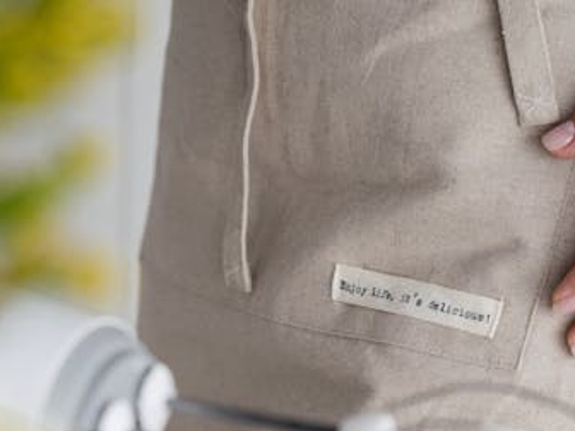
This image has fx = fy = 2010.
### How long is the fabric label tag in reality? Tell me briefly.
Around 62 millimetres, longest side.

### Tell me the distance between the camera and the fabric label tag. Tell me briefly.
Roughly 725 millimetres.

